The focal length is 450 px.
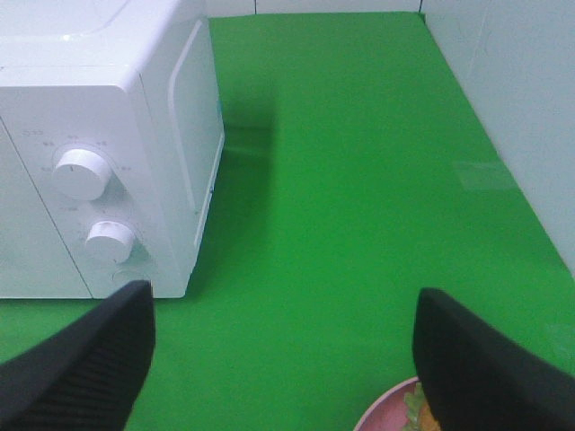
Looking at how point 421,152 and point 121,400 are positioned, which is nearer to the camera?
point 121,400

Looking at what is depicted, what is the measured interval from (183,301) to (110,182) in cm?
15.9

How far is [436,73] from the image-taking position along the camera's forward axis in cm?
78.5

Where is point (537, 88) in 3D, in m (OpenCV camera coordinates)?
(0.292, -0.129, 0.530)

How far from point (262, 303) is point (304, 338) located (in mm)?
56

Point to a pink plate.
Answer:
(382, 414)

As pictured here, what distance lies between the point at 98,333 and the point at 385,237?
1.467 ft

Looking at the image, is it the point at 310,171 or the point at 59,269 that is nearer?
the point at 59,269

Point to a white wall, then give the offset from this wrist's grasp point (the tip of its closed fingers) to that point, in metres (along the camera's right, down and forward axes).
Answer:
[511,99], offset (0.290, -0.161, 0.468)

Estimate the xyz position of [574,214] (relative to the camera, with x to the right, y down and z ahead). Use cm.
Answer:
(30.1, 1.6, 47.6)

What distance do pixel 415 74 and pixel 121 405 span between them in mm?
773

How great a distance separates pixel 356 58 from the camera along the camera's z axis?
2.728 ft

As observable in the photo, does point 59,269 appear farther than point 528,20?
No

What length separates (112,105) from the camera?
0.987 feet

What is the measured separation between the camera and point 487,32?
64.9cm

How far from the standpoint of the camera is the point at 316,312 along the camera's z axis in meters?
0.436

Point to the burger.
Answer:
(423, 414)

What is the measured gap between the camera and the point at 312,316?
1.423ft

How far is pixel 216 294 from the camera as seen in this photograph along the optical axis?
17.87 inches

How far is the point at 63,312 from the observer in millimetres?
442
